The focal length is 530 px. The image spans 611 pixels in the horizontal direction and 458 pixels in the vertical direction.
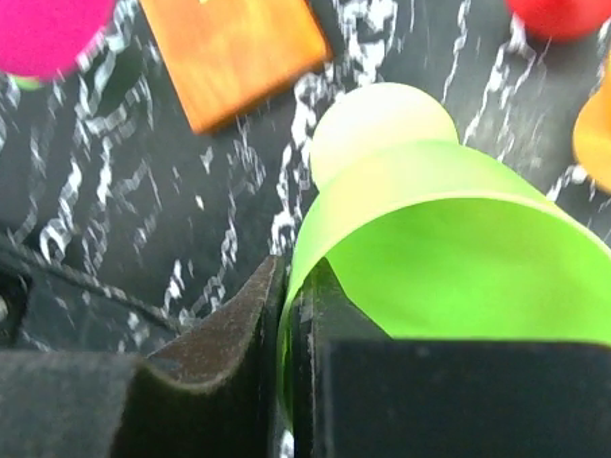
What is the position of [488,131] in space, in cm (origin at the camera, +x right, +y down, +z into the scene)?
(12.1, -6.5, 34.5)

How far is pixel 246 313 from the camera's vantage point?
9.8cm

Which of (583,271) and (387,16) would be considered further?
(387,16)

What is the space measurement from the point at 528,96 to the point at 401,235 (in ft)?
0.664

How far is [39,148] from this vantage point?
48.3cm

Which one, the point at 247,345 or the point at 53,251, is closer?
the point at 247,345

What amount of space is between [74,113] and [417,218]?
1.259 ft

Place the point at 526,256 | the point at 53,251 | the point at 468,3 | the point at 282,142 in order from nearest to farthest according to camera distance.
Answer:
the point at 526,256
the point at 468,3
the point at 282,142
the point at 53,251

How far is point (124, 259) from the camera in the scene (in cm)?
44.9

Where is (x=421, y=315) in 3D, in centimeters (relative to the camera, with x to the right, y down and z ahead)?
(4.0, 3.0, 18.5)

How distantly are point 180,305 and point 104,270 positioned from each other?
0.261 feet

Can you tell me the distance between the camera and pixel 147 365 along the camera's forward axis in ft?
0.129

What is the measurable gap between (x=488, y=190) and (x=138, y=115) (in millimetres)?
392

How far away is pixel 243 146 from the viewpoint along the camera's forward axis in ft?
1.342

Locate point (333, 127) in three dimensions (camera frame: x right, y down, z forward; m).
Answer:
(0.014, -0.050, 0.256)

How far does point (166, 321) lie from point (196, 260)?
2.24 inches

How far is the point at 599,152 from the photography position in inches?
12.47

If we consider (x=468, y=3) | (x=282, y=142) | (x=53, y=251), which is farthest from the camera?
(x=53, y=251)

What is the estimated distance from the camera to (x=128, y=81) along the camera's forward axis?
0.448m

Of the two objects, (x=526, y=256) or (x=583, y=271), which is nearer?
(x=583, y=271)

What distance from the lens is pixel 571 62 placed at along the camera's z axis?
326mm

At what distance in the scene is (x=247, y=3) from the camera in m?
0.384

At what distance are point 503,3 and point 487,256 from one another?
0.788 feet
